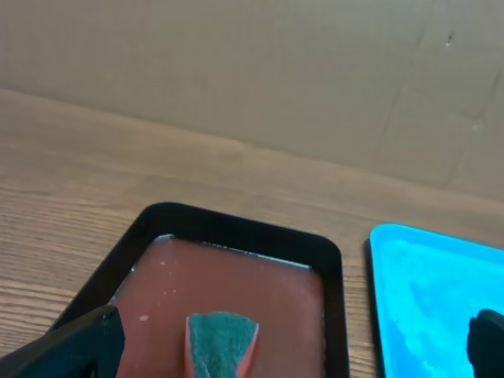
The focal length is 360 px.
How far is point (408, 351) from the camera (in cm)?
30.7
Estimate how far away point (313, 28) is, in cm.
52.5
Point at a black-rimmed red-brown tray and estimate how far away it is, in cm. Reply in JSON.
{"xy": [236, 270], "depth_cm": 33.5}
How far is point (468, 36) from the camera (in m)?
0.530
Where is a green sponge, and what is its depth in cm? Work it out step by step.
Position in the image: (220, 352)
Edge pixels: (190, 354), (250, 354)
Size in pixels = 250 - 190 = 60 px
True size ≈ 4.0 cm
Distance from the camera = focal length × true size / size in pixels = 360 × 4.0 / 60 = 24.0 cm
